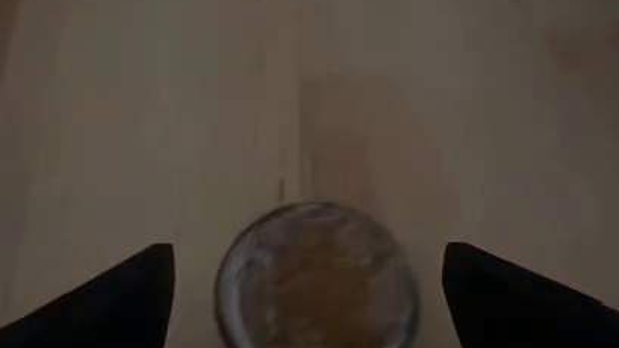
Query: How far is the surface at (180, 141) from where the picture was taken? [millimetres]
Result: 171 mm.
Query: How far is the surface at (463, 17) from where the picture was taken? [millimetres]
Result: 205 mm.
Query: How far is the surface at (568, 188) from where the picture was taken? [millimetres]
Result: 173 mm.
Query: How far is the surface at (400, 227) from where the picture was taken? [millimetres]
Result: 162 mm.
